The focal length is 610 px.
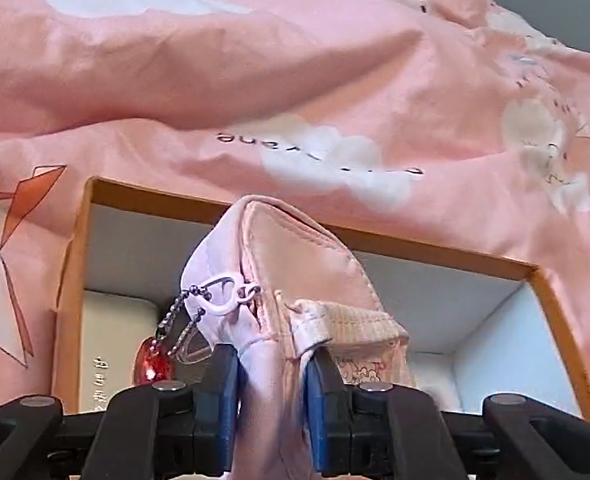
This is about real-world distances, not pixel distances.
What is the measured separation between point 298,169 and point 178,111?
0.330ft

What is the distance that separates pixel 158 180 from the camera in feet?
1.334

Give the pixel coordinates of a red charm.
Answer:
(159,364)

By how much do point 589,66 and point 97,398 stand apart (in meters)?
1.259

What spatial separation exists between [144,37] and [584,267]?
53.0 cm

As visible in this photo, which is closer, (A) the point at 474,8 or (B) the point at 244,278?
(B) the point at 244,278

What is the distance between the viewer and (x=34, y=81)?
0.371 metres

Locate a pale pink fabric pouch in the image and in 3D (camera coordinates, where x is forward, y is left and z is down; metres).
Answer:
(285, 258), at (0.160, 0.003, 0.005)

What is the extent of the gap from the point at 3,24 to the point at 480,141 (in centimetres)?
45.0

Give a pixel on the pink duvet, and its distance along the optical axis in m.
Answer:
[32, 63], 0.367 m

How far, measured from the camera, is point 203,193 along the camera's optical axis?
0.423 m

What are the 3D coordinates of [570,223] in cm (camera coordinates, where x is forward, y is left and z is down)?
(64.8, -31.6, -1.6)

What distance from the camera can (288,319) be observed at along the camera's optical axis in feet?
0.479

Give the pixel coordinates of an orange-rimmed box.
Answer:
(146, 197)

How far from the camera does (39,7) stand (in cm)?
39.0

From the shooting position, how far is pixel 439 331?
0.431 metres

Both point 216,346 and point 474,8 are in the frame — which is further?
point 474,8

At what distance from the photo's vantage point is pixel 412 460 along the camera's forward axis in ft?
0.261

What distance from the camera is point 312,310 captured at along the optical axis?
149 millimetres

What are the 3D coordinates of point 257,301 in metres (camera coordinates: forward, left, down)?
(0.146, 0.009, 0.015)

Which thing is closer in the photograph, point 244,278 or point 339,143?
point 244,278
